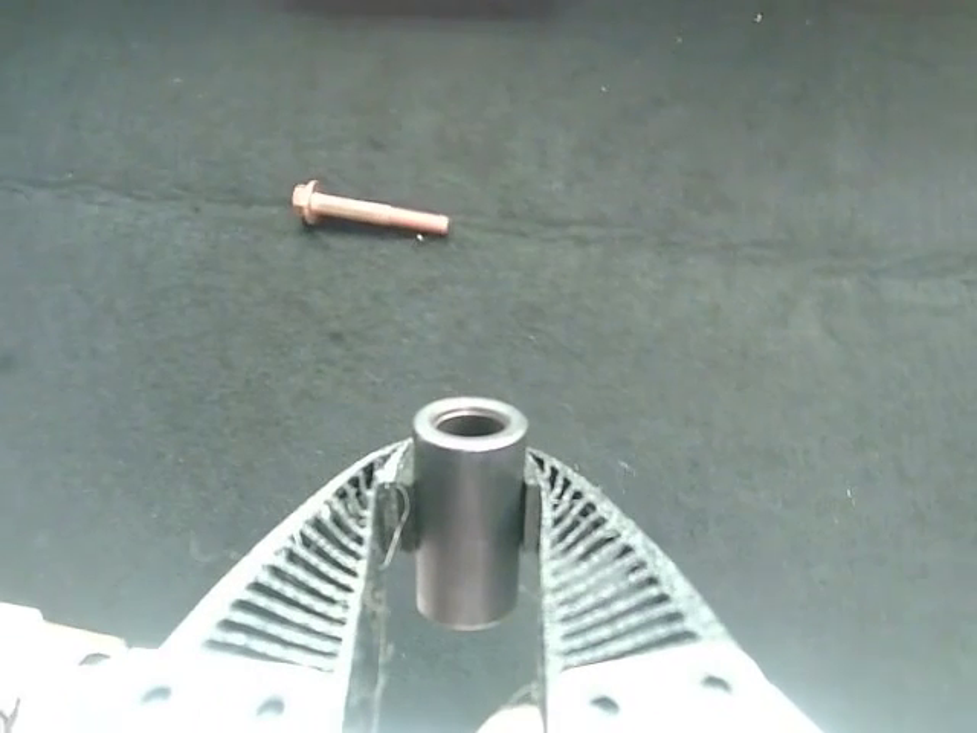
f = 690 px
- how long is the dark grey metal sleeve
- Around 4.3 centimetres, longest side.
- What's the actual width across the dark grey metal sleeve?
- The dark grey metal sleeve: about 2.0 centimetres.
